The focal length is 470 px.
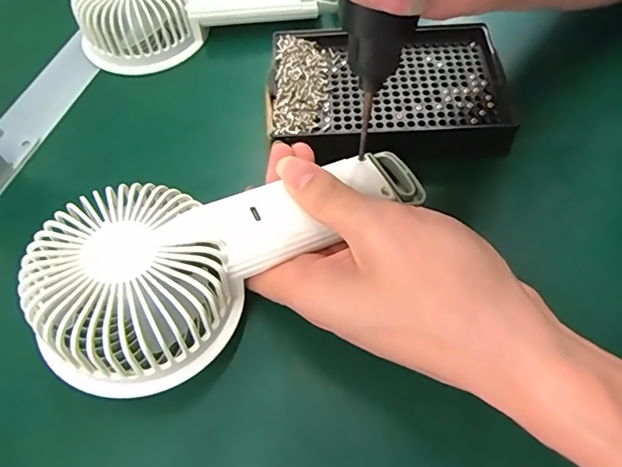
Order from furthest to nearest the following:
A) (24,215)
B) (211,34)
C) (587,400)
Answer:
1. (211,34)
2. (24,215)
3. (587,400)

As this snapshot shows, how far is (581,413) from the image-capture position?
14.7cm

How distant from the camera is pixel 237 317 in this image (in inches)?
8.42

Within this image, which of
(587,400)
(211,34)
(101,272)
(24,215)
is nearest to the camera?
(587,400)

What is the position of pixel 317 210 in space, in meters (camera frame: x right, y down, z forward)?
(0.003, -0.010, 0.200)

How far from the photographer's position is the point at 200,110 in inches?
12.89

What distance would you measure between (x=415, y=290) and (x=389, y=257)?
0.015 m

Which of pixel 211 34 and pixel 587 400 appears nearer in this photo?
pixel 587 400

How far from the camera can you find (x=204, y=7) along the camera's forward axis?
0.318 meters

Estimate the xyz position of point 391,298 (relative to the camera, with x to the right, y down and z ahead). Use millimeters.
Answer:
(28, 23, 165)

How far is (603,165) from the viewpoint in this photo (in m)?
0.269

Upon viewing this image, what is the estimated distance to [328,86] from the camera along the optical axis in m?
0.290

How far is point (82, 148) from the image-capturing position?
30.1cm

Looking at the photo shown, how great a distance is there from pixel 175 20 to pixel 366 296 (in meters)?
0.252

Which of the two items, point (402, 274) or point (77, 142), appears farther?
point (77, 142)

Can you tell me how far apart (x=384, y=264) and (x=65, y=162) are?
22.8 cm

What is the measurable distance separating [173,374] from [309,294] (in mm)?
67

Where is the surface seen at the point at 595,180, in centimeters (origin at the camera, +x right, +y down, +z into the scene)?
(16.1, -3.0, 26.4)

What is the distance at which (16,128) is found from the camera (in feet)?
1.000

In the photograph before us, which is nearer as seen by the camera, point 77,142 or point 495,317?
point 495,317

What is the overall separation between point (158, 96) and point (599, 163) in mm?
281

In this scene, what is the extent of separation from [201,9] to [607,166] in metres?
0.274

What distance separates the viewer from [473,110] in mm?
276
